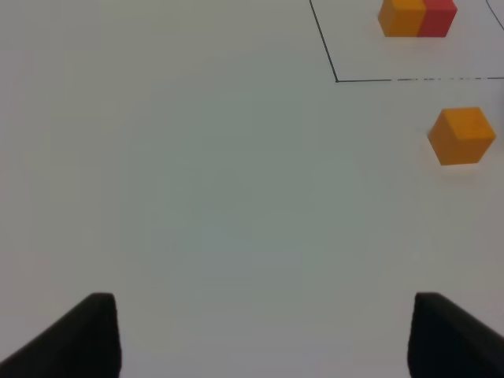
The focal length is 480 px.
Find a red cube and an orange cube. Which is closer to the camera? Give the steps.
Red cube: pixel (443, 15), depth ≈ 48.6 cm
Orange cube: pixel (461, 137), depth ≈ 36.9 cm
Comparison: 36.9 < 48.6
Closer: orange cube
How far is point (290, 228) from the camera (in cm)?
33.8
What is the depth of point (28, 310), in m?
0.29
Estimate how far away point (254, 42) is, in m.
0.49
